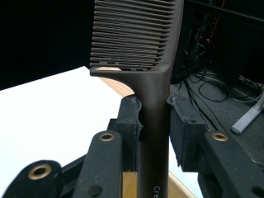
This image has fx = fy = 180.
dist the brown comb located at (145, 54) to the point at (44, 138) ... 284 millimeters
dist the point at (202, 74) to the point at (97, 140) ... 1902 millimeters
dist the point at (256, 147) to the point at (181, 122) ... 1361 millimeters
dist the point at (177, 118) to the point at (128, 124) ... 24 millimeters
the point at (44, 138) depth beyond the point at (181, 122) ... 237 millimeters
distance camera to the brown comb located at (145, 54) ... 97 millimeters
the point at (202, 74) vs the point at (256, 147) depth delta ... 663 millimeters
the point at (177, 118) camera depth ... 83 millimeters
